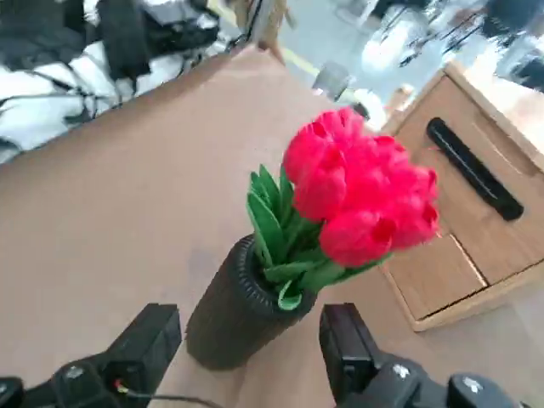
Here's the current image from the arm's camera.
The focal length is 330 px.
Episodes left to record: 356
### Nearer to camera: the surface at <184, 190>, or the surface at <214, 285>?
the surface at <214, 285>

### Estimate the distance that separates the black vase located at <236, 310> and the surface at <184, 190>. Measure in mm. A rough figure will do.
324 mm

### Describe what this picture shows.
Bright pinkish-red artificial-looking tulips stand in a dark vase on a brown surface, with black gripper parts in front and a wooden box with a black handle beside them.

### How far away does the black vase located at <236, 310> sit from the point where this was shot? Measure in mm. A rough figure will do.
295 mm

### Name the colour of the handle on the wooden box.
Black

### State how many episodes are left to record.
There are 356 episodes left to record.

### Please estimate how far the surface at <193, 156> lies from the surface at <166, 391>. Measure in mm. A rough figure will do.
398 mm

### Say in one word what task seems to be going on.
Arranging

